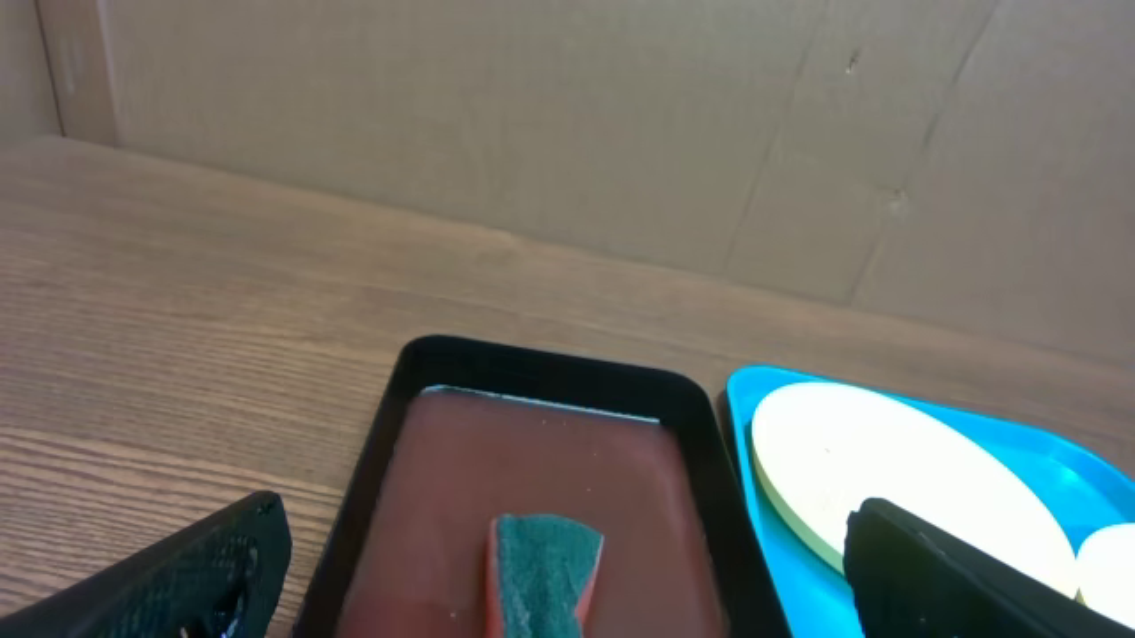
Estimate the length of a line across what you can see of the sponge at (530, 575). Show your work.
True span ≈ 4.7 cm
Edge pixels: (486, 575), (594, 575)
Apparent span = 594 − 486 = 108 px
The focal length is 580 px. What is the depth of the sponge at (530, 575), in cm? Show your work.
Distance from the camera = focal length × true span ÷ apparent span = 580 × 4.7 ÷ 108 = 25.2 cm
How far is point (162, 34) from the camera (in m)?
0.510
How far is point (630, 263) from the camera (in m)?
0.601
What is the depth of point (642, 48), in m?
0.508
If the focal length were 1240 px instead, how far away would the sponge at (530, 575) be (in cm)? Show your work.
Distance from the camera = focal length × true span ÷ apparent span = 1240 × 4.7 ÷ 108 = 54.0 cm
